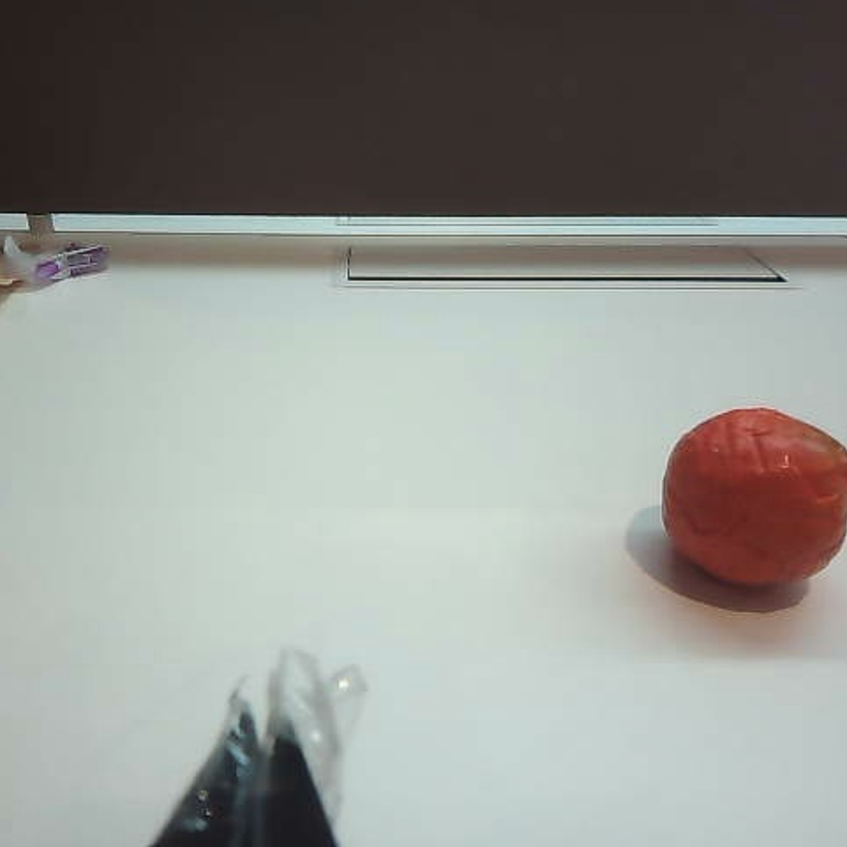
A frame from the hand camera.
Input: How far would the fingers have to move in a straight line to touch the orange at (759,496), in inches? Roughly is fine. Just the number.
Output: 11
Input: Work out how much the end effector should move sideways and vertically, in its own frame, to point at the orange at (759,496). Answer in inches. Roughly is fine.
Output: 7 right / 4 down
